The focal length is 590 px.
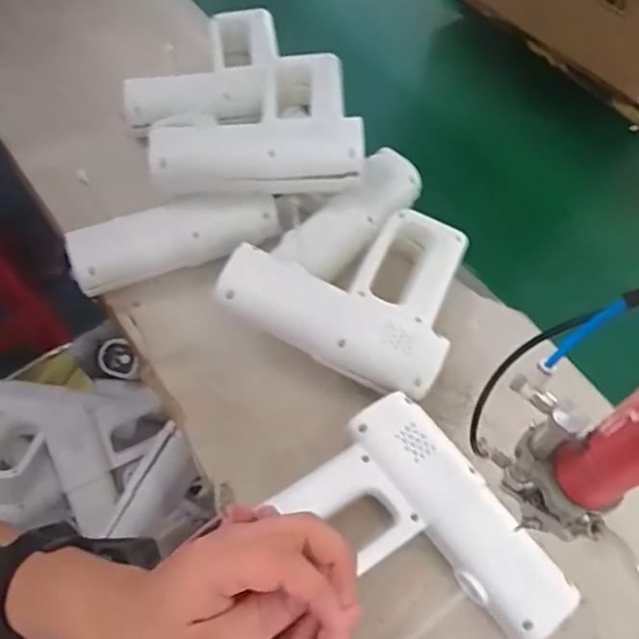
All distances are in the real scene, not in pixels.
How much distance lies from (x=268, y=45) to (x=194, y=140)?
0.316m

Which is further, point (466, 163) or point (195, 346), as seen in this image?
point (466, 163)

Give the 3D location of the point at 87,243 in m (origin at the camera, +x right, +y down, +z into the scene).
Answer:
(-0.227, -0.074, 0.575)

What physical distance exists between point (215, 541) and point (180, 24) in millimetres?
763

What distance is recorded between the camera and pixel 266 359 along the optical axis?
583 mm

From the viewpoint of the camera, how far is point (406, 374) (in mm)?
515

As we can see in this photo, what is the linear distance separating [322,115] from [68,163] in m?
0.308

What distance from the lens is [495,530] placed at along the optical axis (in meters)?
0.449

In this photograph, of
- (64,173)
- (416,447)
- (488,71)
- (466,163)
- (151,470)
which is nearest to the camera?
(416,447)

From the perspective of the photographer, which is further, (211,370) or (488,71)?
(488,71)

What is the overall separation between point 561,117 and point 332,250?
54.8 cm

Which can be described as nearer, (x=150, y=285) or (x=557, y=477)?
(x=557, y=477)

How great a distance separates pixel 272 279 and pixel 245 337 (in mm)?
98

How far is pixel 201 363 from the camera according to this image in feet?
1.906

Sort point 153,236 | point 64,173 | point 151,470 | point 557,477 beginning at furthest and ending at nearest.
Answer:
point 151,470
point 64,173
point 153,236
point 557,477

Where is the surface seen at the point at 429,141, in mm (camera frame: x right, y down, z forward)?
(208, -336, 1111)

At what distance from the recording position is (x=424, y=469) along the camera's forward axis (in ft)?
1.547

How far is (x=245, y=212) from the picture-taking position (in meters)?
0.602

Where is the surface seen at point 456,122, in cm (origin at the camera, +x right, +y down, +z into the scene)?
(24.8, -35.5, 106.2)

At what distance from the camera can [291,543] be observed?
304 mm

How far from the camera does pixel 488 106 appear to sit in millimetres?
1011

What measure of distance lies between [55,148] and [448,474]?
586 mm

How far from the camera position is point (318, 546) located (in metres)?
0.305
